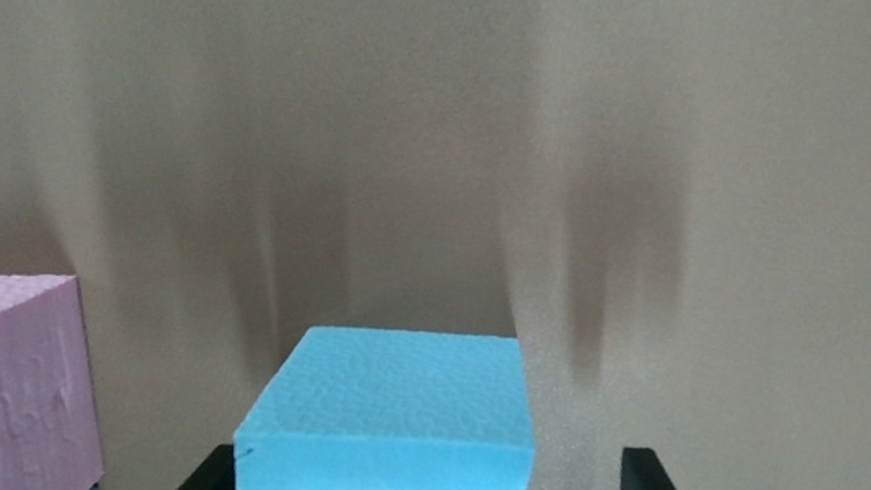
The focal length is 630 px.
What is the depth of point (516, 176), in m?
0.169
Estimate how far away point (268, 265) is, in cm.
17.4
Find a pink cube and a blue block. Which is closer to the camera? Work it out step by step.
Pink cube: pixel (25, 434), depth ≈ 15.5 cm
Blue block: pixel (385, 450), depth ≈ 11.8 cm
Depths: 11.8 < 15.5
Closer to the camera: blue block
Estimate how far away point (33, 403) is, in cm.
15.8
